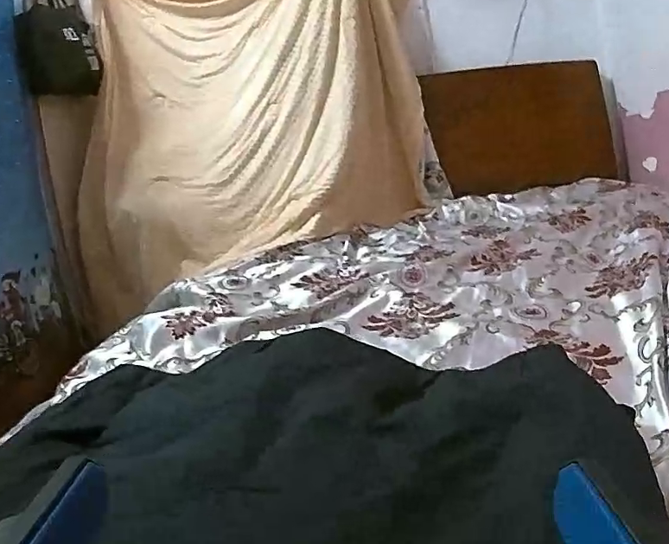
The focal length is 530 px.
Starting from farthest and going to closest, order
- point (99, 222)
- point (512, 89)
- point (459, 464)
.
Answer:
1. point (512, 89)
2. point (99, 222)
3. point (459, 464)

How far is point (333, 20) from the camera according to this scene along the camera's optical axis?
1.74 m

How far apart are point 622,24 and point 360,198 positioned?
1168 millimetres

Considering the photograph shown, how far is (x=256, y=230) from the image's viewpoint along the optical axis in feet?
5.11

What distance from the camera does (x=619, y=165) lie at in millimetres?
1832

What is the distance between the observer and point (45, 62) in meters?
1.39

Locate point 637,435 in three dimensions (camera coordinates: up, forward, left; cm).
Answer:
(-10.6, 30.7, -20.5)

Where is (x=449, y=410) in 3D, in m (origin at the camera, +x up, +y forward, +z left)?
(-0.098, 0.366, -0.082)

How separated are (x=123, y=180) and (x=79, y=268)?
0.34m

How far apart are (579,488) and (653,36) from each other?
1794 mm

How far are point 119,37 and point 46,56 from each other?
0.42m

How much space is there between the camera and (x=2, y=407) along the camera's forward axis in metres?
1.09

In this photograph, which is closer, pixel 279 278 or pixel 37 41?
pixel 279 278

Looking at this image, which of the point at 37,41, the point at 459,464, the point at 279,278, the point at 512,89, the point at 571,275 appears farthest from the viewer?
the point at 512,89

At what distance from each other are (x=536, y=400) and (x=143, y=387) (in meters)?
0.38

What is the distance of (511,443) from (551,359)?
0.437 feet

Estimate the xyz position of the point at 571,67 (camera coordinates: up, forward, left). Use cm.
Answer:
(79.4, 179.7, -90.2)

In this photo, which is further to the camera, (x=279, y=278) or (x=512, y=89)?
(x=512, y=89)

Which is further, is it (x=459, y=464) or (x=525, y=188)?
(x=525, y=188)

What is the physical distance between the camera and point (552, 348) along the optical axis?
0.47 metres

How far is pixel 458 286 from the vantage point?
0.97 meters

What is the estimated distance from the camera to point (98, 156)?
1.64 meters

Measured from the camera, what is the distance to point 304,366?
0.42 metres
